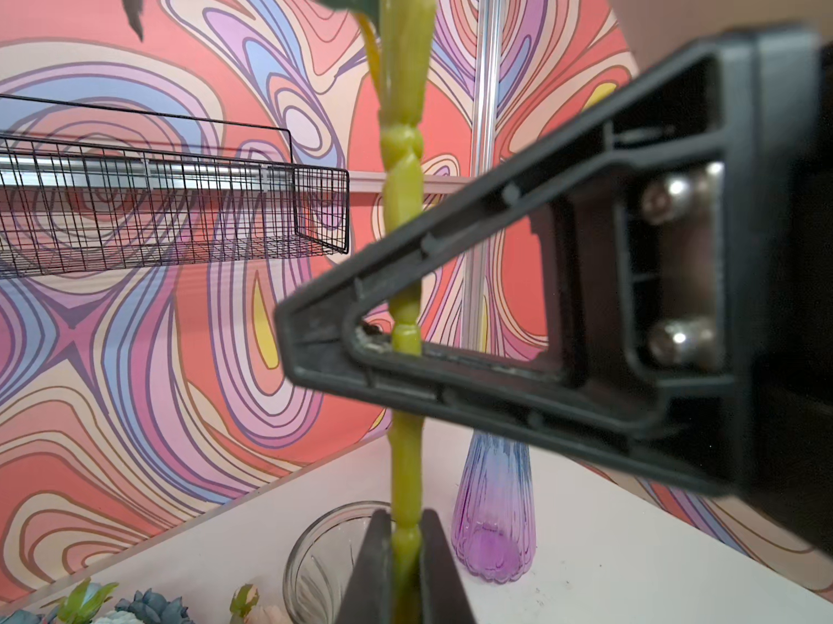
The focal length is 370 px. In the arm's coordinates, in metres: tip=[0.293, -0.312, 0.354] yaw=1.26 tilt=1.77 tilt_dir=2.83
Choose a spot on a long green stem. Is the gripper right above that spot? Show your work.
Long green stem: at (405, 458)
Spot straight below the gripper: (399, 538)
Gap right in the image ≈ 0.000 m
Gap up in the image ≈ -0.007 m (measured parallel to the ground, though from here the point appears above the landing spot)
Image right, in the arm's axes = (cos(yaw), sin(yaw)) = (cos(1.26), sin(1.26)) = (0.306, 0.952)
Image up, in the arm's axes = (-sin(yaw), cos(yaw)) = (-0.952, 0.306)
Move = gap right × image right + gap up × image up = 0.000 × (0.306, 0.952) + (-0.007) × (-0.952, 0.306) = (0.007, -0.002) m
Goal = tip + move = (0.293, -0.312) + (0.007, -0.002) = (0.300, -0.314) m
Length of the move = √(0.007² + (-0.002)²) = 0.007 m
Lined up (within 0.02 m)? 0.007 < 0.02, so yes
